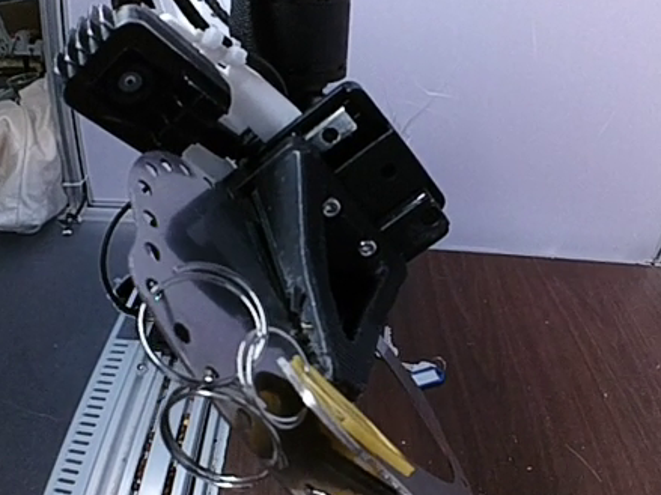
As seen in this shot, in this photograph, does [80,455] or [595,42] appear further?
[595,42]

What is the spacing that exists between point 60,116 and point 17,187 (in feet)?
0.403

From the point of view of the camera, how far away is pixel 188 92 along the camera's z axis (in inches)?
5.90

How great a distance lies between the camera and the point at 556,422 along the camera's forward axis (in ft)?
1.558

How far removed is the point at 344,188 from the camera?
0.179 meters

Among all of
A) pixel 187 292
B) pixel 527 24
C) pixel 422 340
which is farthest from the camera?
pixel 527 24

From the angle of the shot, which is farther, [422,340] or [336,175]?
[422,340]

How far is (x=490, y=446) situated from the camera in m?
0.450

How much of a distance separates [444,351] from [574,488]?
21.1cm

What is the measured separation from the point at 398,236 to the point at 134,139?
0.104 meters

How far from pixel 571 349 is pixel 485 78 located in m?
0.378

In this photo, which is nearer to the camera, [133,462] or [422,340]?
[133,462]

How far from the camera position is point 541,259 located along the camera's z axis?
721 mm

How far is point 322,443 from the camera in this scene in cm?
9.6

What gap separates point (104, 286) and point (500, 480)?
0.509 m

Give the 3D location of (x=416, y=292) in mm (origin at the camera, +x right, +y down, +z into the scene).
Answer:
(109, 57, 643)

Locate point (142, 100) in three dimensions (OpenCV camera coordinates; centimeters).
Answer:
(-5.8, -4.5, 14.6)

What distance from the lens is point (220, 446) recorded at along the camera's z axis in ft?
1.440

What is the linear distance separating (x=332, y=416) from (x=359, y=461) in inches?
0.55

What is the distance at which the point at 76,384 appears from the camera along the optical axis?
478 millimetres

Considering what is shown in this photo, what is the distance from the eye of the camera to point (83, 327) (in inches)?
21.52

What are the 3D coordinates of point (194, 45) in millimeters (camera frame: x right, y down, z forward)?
(-45, -67, 157)

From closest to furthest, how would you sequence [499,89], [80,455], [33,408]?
[80,455]
[33,408]
[499,89]
